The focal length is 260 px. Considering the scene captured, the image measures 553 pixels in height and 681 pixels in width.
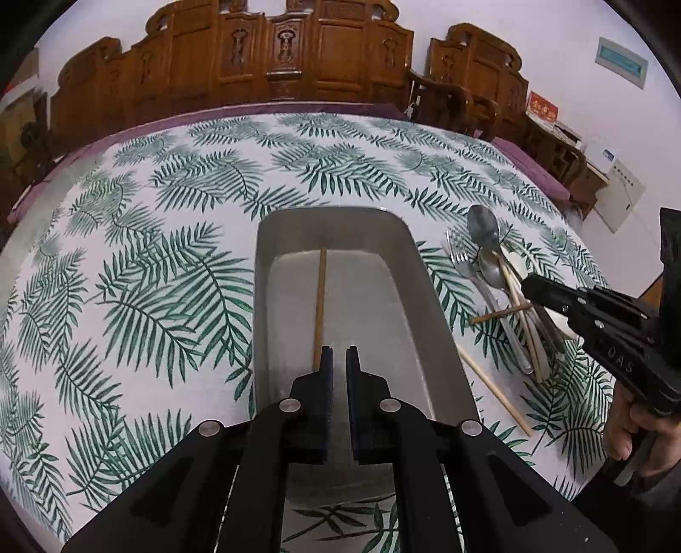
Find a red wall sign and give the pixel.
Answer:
(543,112)

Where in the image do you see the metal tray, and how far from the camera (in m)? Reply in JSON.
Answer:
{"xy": [419, 272], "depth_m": 0.196}

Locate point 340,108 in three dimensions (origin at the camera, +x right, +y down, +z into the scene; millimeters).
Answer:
(3, -764, 915)

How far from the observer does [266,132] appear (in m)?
0.434

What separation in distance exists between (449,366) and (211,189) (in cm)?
34.3

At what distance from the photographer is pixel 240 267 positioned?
23.4 cm

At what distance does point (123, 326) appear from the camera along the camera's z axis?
18.0 centimetres

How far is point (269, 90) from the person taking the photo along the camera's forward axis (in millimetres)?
899

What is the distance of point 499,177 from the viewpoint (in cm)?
46.2

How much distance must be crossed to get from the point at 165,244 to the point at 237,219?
0.089m

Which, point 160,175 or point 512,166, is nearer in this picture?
point 160,175

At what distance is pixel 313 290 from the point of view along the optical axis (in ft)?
0.738

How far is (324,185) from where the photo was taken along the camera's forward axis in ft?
1.086

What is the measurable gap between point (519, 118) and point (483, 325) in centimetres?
166.0

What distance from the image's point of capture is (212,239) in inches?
9.90

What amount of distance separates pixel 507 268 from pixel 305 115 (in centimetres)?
54.0

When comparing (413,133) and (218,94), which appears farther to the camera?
(218,94)

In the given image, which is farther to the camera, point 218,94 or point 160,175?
point 218,94

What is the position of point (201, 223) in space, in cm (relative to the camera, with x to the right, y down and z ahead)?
(-15.9, -7.6, 26.4)
